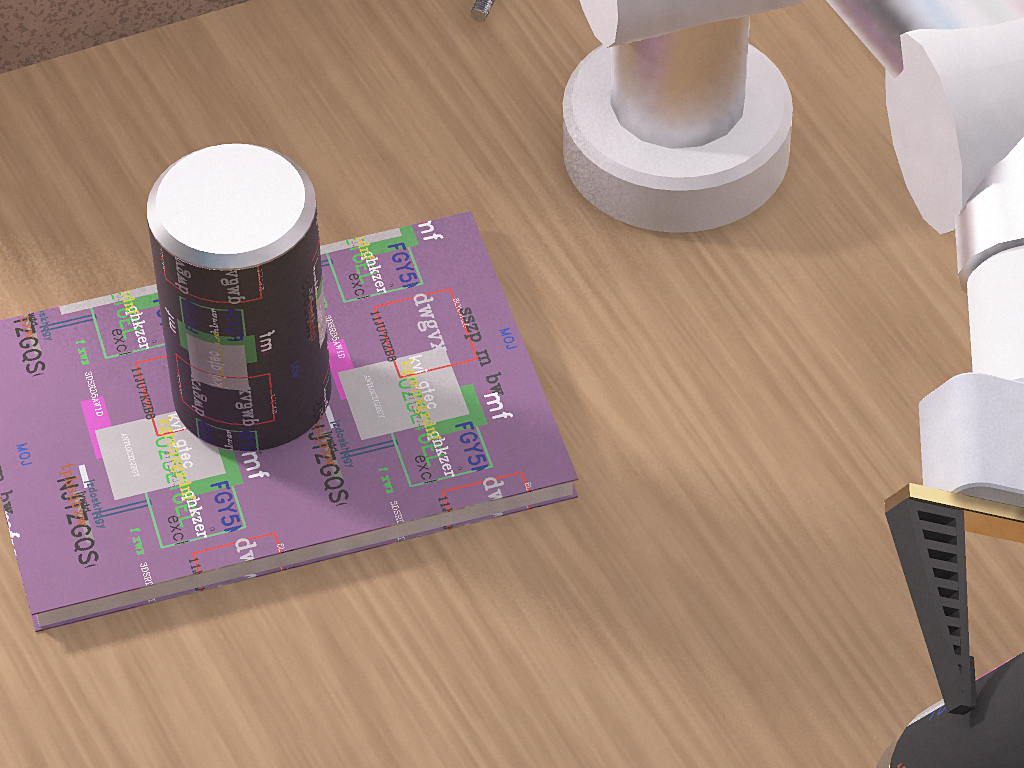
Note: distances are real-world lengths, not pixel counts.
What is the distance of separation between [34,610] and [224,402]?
112 mm

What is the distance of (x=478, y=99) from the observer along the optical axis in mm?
1524

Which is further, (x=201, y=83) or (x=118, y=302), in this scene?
(x=201, y=83)

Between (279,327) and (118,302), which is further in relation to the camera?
(118,302)

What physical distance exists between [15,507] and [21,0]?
26.7 centimetres

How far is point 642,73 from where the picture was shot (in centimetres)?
142.7

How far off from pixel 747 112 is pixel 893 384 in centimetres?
14.3

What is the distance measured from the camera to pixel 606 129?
146.3 centimetres

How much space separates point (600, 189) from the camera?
4.803ft

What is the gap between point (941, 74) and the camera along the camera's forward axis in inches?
48.00

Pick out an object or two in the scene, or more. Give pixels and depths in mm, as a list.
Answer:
- can (241, 296): 1299 mm

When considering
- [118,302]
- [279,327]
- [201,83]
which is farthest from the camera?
[201,83]

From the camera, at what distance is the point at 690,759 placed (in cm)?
129.8

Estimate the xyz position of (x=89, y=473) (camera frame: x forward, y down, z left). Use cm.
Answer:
(137.4, 3.7, 17.3)

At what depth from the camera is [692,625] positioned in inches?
52.66

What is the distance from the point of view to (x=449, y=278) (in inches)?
56.64

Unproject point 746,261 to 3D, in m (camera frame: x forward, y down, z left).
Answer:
(1.460, -0.053, -0.102)

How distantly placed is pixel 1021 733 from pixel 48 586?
42.4 centimetres
